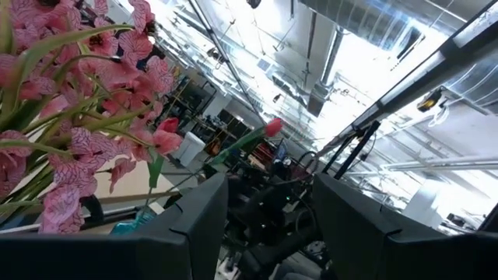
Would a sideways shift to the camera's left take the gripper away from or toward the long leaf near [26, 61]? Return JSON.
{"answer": "toward"}
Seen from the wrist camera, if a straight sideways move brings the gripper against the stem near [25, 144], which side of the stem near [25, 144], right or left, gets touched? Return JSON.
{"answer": "right"}
